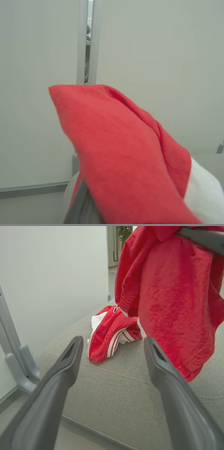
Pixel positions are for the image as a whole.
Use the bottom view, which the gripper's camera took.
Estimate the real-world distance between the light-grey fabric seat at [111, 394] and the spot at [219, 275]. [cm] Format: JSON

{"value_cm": 29.8}

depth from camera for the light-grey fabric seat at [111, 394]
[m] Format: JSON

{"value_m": 0.355}

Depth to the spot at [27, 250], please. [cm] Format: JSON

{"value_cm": 59.4}

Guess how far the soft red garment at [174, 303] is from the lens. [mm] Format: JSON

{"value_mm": 198}

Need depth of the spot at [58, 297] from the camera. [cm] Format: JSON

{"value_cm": 80.6}

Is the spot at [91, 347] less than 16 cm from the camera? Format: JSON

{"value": false}

